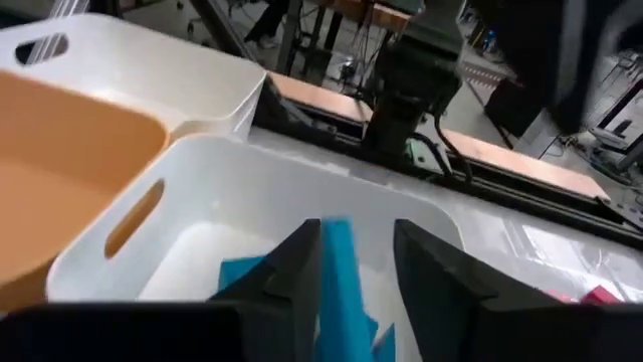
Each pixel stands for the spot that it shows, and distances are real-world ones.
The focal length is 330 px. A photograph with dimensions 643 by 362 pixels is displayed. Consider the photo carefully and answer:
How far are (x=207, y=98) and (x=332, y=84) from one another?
6.499ft

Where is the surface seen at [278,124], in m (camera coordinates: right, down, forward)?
(-0.049, -0.068, 0.392)

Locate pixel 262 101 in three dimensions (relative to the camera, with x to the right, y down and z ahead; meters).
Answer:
(-0.066, -0.093, 0.379)

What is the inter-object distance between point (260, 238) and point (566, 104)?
0.713 feet

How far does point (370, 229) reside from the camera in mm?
252

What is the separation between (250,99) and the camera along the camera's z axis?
0.291m

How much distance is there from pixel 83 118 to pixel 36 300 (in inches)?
5.61

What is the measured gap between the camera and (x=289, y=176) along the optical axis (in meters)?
0.236

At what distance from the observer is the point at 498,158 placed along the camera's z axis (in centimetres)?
49.6

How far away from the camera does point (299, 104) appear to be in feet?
1.458

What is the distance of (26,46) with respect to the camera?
285 millimetres

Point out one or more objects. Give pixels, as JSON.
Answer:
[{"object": "blue block", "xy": [341, 263]}]

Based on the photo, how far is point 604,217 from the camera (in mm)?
445

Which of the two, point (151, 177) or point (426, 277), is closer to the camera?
point (426, 277)

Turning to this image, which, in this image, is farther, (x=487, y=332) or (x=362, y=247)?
(x=362, y=247)

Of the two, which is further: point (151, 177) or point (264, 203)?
point (264, 203)

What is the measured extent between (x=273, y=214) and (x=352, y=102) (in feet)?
1.036

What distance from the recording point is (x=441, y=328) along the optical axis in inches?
2.78
